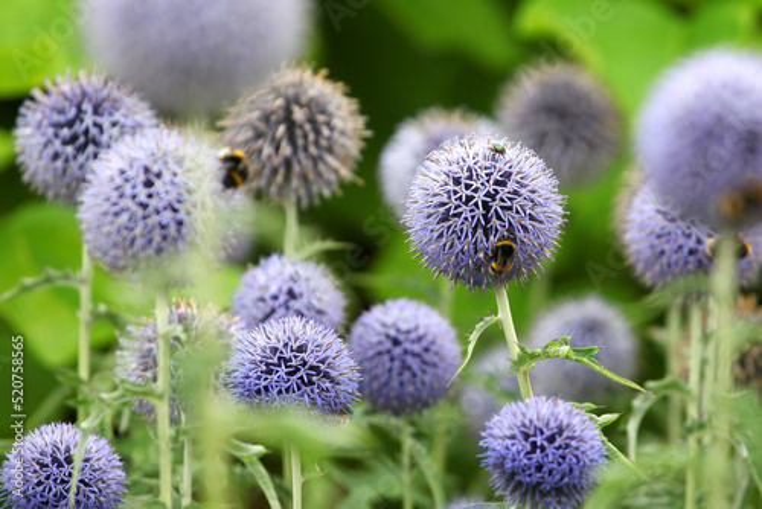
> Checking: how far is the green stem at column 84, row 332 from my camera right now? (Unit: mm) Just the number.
423
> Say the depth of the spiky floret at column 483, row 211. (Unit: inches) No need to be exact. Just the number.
14
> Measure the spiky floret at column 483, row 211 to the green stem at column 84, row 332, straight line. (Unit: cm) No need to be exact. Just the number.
14
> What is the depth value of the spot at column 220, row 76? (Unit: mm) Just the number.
364
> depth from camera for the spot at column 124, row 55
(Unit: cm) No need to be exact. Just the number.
38
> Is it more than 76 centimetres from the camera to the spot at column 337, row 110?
Nope.
